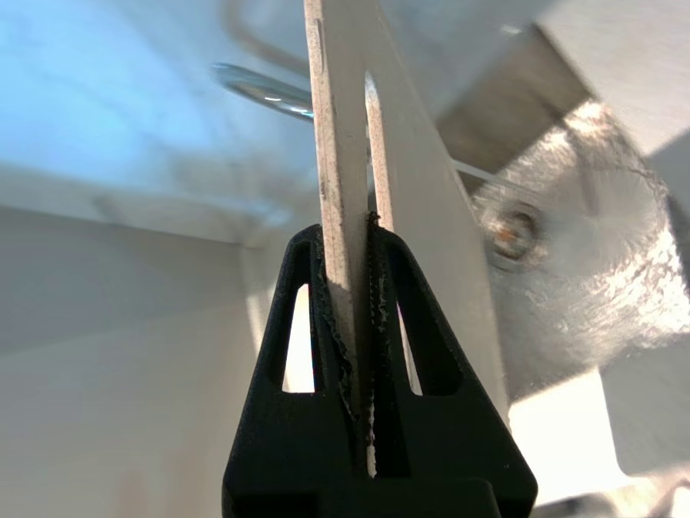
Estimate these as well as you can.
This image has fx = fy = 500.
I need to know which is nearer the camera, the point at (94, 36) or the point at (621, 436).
the point at (621, 436)

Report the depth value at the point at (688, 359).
approximately 47.1 cm

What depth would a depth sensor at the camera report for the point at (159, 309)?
approximately 89.5 cm

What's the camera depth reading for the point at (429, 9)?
approximately 70.9 cm

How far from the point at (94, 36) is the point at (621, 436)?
approximately 74.0 cm

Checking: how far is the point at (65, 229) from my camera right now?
approximately 85.3 cm

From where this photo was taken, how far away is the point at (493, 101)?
approximately 73.1 cm

